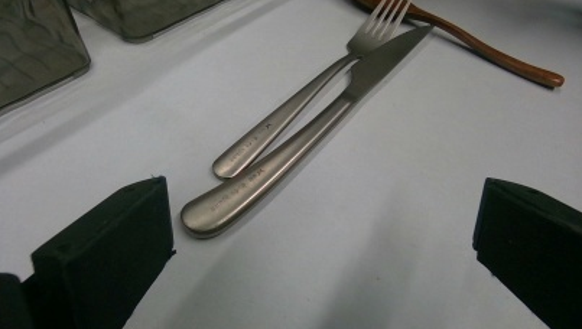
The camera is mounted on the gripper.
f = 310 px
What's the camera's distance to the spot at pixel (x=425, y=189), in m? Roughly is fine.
That's 0.15 meters.
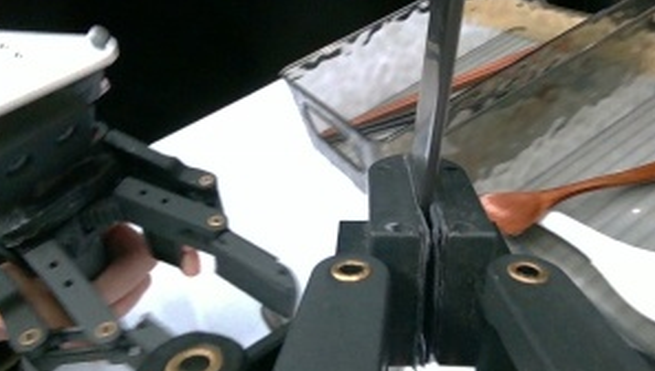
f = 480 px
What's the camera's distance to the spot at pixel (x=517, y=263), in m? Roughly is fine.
That's 0.07 meters.
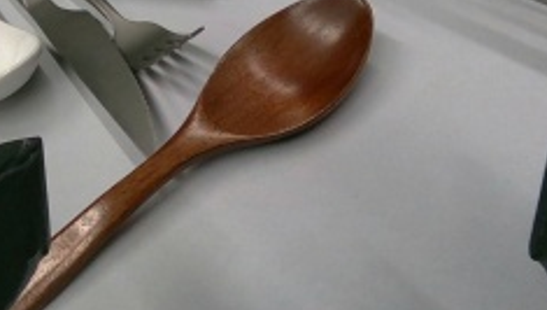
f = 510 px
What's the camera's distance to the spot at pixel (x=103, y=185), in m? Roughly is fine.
That's 0.16 meters.
